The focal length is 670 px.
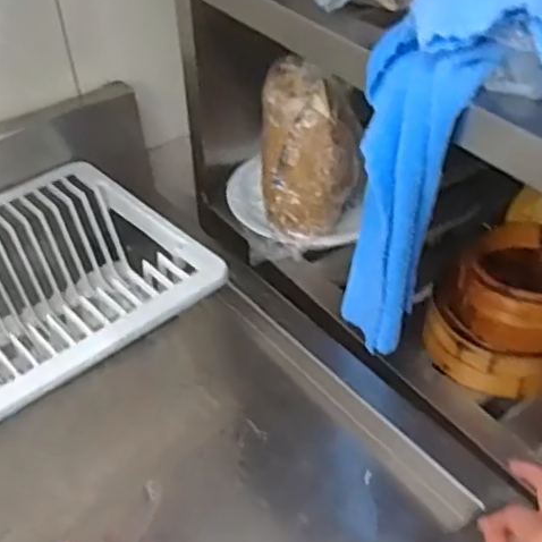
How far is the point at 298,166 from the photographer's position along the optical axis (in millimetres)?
824

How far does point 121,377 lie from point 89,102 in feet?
1.19

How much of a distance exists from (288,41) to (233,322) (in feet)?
1.12

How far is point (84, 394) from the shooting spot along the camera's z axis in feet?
2.43

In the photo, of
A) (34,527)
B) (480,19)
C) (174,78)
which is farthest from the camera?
(174,78)

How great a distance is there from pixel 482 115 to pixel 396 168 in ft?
0.25

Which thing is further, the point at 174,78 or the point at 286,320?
the point at 174,78

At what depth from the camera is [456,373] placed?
72.1 centimetres

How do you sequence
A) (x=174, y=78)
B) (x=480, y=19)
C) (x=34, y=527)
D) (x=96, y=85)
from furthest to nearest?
1. (x=174, y=78)
2. (x=96, y=85)
3. (x=34, y=527)
4. (x=480, y=19)

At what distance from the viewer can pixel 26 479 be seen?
70.5cm

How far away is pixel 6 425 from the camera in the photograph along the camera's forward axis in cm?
68.9

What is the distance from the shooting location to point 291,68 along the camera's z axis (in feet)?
2.65

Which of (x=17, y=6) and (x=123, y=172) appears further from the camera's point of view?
(x=123, y=172)

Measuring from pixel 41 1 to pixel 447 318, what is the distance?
0.58 metres

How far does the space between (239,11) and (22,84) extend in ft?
0.92

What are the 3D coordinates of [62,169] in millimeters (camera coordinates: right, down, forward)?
(-264, -125, 853)

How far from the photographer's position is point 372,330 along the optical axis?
0.68 metres

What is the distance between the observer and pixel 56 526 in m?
0.70

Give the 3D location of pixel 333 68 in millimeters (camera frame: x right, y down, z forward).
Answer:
(72, -231, 809)

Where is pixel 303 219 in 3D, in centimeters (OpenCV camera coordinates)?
(4.1, -6.3, 87.7)

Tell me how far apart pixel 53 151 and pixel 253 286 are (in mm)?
335

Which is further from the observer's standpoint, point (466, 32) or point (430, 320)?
point (430, 320)

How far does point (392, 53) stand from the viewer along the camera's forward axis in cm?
54.1
